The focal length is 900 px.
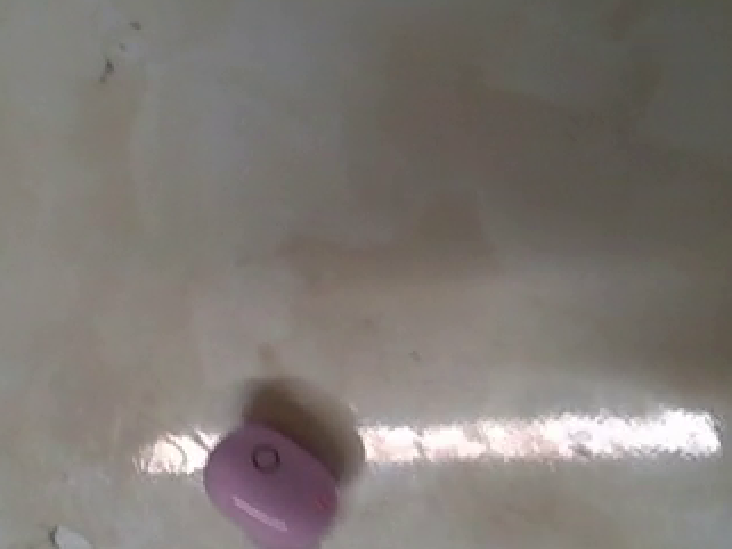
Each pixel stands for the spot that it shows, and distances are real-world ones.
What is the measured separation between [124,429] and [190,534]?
0.86 inches

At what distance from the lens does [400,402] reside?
0.435 feet

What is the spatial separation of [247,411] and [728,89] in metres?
0.081

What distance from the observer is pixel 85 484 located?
15.5cm

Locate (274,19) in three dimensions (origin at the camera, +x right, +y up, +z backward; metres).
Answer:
(-0.012, 0.033, -0.120)

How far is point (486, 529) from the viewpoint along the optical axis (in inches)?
5.33

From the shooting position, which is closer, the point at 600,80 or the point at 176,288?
the point at 600,80

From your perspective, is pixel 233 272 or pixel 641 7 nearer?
pixel 641 7

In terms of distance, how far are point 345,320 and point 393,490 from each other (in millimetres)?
29

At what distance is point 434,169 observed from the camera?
0.121 m

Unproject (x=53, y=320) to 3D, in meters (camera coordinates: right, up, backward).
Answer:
(-0.051, -0.008, -0.145)

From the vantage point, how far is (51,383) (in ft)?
0.490

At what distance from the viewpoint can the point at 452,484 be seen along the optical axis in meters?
0.134

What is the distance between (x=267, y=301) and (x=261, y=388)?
0.048 feet

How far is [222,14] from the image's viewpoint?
0.400 feet

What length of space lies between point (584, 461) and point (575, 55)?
5.6cm

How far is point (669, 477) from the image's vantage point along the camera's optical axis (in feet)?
0.409

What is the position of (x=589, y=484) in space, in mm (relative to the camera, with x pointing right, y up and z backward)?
(32, -30, -128)

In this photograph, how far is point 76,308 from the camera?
143 mm

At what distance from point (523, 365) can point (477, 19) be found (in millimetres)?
46
